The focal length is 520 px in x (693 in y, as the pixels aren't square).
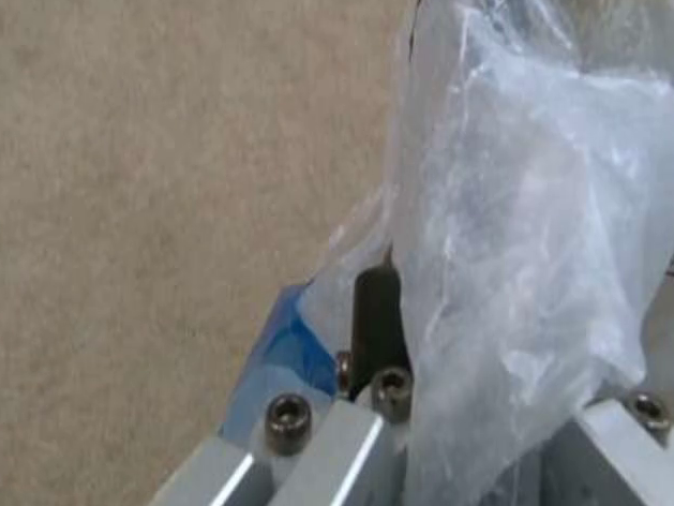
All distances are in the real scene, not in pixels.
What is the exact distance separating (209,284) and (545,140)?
353 mm

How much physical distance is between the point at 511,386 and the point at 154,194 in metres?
0.393

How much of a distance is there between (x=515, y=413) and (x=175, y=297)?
35.8 cm

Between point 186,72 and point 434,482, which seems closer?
point 434,482

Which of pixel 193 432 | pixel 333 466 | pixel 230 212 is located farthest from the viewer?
pixel 230 212

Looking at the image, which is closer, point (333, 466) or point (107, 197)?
point (333, 466)

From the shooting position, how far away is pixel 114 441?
1.217 ft

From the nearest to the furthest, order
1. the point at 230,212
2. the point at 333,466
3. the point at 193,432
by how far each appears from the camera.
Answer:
1. the point at 333,466
2. the point at 193,432
3. the point at 230,212

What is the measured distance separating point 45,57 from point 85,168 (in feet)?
0.309

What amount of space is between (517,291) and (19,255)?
409 millimetres

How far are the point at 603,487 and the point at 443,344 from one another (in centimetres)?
3.0

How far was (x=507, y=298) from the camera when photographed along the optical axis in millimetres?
87

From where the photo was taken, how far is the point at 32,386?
0.374m

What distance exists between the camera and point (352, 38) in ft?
1.690

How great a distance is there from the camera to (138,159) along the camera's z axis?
44.0cm

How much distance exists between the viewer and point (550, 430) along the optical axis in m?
0.084

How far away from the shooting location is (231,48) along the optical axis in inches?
19.39

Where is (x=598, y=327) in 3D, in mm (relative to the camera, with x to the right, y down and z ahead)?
(45, 10, 86)

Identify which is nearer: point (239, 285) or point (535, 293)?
point (535, 293)

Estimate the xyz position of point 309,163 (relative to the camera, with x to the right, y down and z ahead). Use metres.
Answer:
(-0.024, -0.059, 0.467)

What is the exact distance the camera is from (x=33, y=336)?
384 millimetres

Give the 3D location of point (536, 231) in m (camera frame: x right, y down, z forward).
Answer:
(0.035, -0.003, 0.090)

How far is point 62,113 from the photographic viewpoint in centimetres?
44.5
